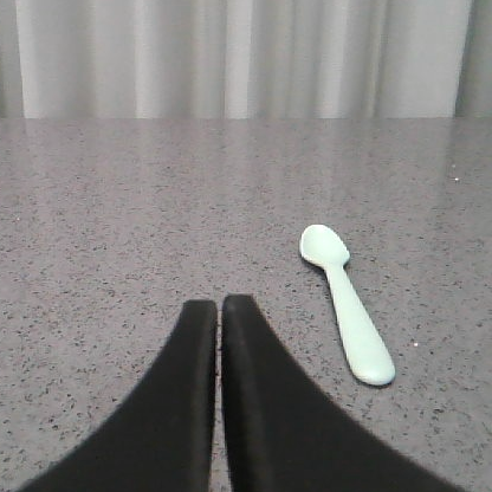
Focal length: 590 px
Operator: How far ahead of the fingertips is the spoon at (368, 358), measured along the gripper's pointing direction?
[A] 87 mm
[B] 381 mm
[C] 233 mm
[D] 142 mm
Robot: [D]
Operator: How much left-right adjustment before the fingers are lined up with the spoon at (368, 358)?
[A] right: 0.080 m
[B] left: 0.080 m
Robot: [A]
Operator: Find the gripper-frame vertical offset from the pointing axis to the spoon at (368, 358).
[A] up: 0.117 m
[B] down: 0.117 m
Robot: [B]
